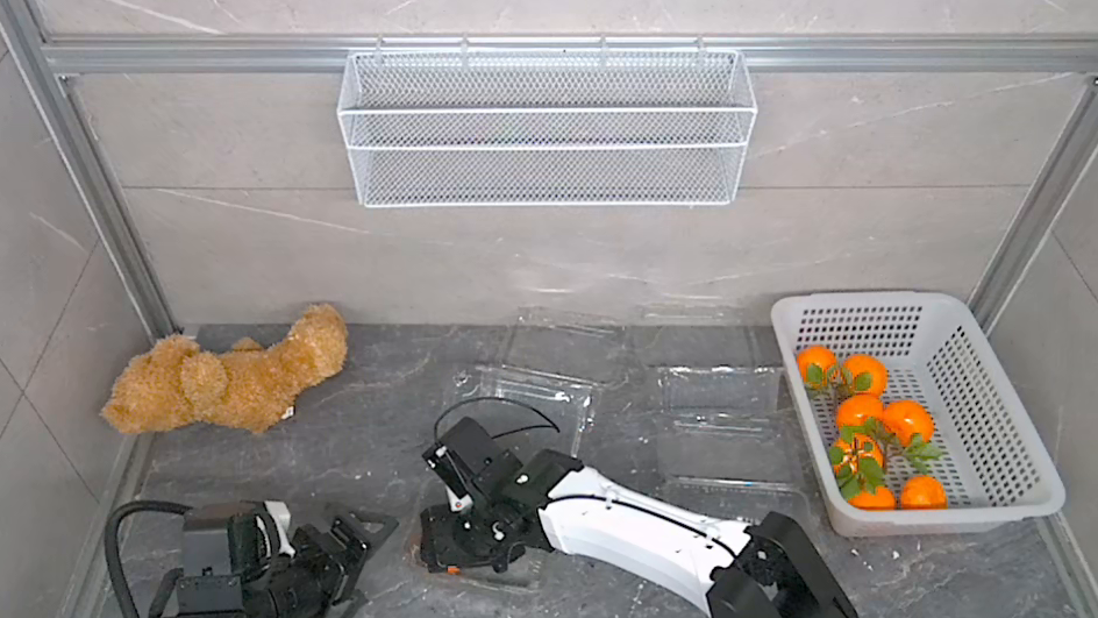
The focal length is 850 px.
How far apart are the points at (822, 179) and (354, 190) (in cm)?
58.7
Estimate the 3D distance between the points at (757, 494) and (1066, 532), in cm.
42.1
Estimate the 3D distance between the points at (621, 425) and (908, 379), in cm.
40.6
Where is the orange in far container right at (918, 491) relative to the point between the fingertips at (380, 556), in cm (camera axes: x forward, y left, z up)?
12.3, -60.2, 5.3
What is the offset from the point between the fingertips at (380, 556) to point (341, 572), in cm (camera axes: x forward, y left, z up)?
-11.1, 1.5, 0.7
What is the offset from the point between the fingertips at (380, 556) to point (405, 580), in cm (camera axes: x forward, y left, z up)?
11.4, -0.8, -4.8
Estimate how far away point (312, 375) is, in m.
1.030
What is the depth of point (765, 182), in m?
1.077
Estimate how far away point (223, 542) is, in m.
0.666
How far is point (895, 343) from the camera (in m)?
1.165
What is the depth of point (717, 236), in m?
1.146
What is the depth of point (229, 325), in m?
1.243
